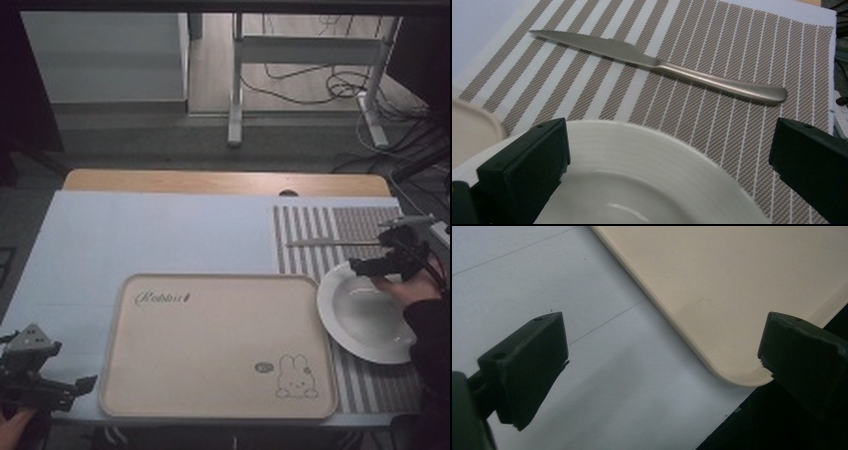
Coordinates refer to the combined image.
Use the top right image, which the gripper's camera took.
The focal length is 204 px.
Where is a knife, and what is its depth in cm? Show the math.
Position in the image: (658, 63)
Edge pixels: (544, 29), (786, 99)
Size in pixels = sqrt((786 - 544)^2 + (99 - 29)^2) = 252 px
Real size ≈ 21.8 cm
Distance from the camera = focal length * real size / size in pixels = 204 * 21.8 / 252 = 17.6 cm
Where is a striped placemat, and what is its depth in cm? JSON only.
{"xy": [714, 51], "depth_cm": 18.6}
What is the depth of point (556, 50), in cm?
18.1
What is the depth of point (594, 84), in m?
0.168
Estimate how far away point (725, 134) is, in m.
0.155
